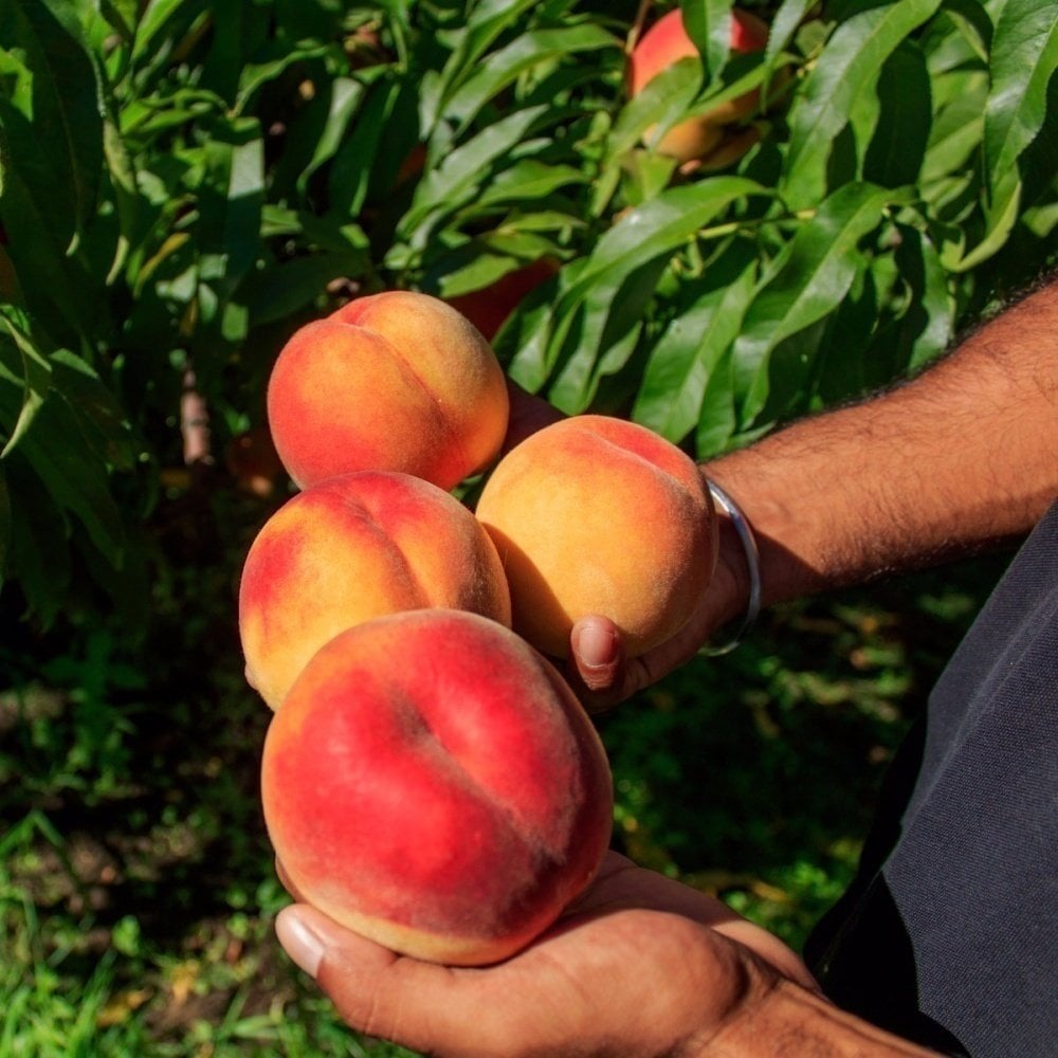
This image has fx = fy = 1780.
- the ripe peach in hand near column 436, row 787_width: 8.5 centimetres
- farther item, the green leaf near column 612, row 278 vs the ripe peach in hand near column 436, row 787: the green leaf
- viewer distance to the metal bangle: 61.8 centimetres
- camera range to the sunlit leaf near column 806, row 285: 57.2 centimetres
